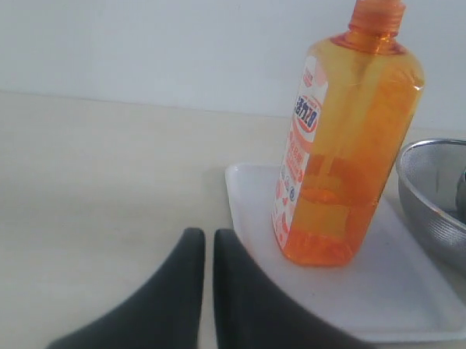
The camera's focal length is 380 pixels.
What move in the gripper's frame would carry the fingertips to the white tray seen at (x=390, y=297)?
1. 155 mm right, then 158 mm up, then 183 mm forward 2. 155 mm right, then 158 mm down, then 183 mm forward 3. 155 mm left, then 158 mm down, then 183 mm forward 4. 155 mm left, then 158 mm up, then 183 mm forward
2
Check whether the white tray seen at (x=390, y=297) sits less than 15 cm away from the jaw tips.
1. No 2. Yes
1
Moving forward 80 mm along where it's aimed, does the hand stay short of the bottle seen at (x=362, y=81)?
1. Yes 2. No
1
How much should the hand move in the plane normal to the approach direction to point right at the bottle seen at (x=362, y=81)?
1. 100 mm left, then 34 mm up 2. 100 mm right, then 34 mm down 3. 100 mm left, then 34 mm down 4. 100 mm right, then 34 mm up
4
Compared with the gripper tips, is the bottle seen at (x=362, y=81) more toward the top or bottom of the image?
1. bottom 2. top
2
